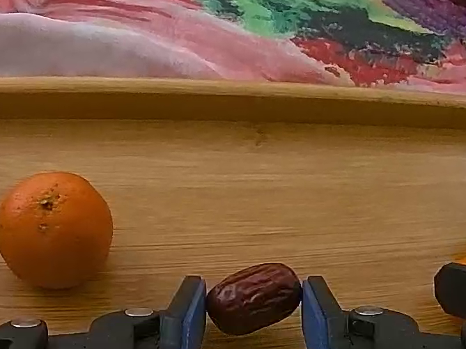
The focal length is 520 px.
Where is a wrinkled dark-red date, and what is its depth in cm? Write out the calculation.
Position in the image: (253, 299)
Opposite edges: (243, 269), (265, 327)
Size in the image = sqrt((265 - 243)^2 + (327 - 269)^2) = 62 px
Real size: about 1.8 cm
Depth = focal length * real size / size in the image = 520 * 1.8 / 62 = 15.1 cm
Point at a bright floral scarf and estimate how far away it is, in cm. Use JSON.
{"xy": [121, 3], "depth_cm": 30.9}
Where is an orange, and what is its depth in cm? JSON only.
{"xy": [53, 230], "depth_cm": 15.1}
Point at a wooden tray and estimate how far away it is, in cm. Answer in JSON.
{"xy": [233, 97], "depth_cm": 23.6}
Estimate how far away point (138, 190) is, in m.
0.204
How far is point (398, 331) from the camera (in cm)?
9.4
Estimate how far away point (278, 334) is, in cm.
17.2
